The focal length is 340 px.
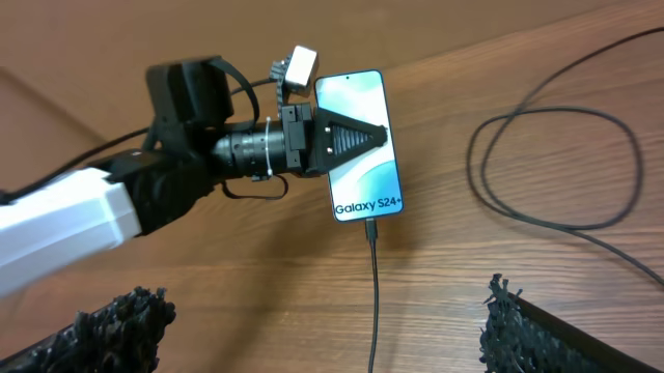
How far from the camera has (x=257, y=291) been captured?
518 mm

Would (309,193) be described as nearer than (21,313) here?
Yes

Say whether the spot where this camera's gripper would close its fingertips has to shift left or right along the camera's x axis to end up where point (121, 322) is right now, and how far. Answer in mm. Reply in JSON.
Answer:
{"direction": "left", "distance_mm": 46}

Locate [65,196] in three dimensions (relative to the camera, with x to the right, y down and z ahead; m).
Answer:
(-0.193, 0.008, 0.245)

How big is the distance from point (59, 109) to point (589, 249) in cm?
111.5

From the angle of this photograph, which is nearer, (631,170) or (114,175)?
(114,175)

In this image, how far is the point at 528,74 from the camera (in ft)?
1.711

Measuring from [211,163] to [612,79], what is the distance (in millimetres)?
540

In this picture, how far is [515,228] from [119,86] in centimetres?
83.7

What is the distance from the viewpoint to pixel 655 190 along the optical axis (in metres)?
0.374

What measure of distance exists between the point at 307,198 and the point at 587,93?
43.8 cm

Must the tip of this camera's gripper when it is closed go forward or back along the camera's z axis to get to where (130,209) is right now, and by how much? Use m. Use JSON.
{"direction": "forward", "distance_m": 0.172}

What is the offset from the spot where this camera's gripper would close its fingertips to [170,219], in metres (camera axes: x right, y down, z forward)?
(-0.139, -0.005, 0.200)

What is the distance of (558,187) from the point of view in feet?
1.369

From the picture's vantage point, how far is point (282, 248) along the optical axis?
54.1 cm

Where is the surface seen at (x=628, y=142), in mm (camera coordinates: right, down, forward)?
(368, -52, 411)

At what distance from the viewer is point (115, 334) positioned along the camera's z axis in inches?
2.87

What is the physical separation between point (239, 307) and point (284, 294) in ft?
0.265

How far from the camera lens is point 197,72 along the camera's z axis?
301 millimetres

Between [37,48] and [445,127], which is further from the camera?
[37,48]

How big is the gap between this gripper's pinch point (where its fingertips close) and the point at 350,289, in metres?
0.382

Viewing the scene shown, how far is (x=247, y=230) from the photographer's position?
0.591 meters

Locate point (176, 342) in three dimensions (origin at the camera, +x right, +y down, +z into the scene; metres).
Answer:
(-0.242, 0.250, 0.531)

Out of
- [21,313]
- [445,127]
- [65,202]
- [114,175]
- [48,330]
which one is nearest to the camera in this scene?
[65,202]

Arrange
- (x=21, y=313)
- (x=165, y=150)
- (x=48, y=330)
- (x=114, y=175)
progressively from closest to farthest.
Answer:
(x=114, y=175) < (x=165, y=150) < (x=48, y=330) < (x=21, y=313)

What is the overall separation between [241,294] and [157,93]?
34.0 centimetres

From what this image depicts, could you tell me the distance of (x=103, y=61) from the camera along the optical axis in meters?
0.707
